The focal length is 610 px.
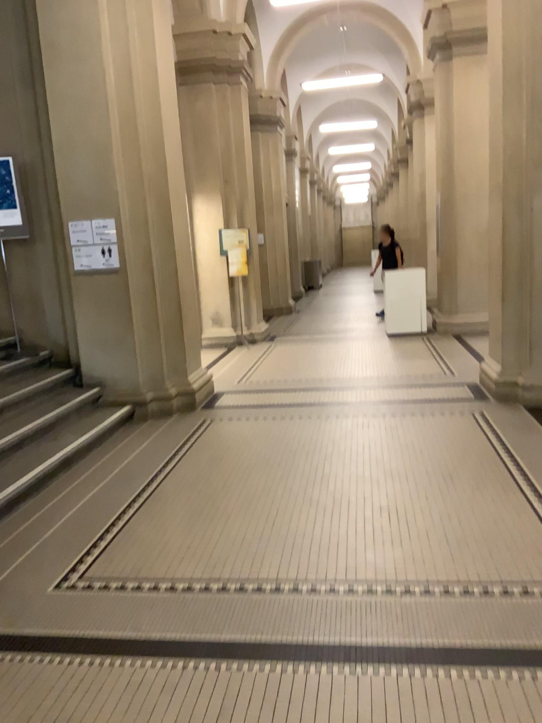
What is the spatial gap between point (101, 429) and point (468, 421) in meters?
2.94

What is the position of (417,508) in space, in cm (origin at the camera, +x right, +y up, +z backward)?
(80, -82, -334)

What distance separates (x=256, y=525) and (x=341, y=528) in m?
0.46

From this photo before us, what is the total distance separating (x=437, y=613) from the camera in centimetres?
240

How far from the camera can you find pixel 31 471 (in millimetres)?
3971

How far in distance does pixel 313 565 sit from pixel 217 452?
5.79 feet

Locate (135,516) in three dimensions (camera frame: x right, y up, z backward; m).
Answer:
(-0.78, -0.90, -3.47)

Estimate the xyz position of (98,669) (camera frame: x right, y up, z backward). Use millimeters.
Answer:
(-631, -1128, -2205)

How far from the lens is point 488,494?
3449 mm

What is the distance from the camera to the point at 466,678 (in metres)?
2.05

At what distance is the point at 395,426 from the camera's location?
4820mm

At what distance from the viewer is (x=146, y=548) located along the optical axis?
10.2ft

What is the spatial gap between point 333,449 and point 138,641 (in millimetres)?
2307

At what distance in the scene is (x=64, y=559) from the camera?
9.96 feet

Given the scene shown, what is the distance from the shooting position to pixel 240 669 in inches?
85.3

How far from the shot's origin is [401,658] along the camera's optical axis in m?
2.17

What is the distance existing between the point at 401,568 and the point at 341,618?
0.47 meters
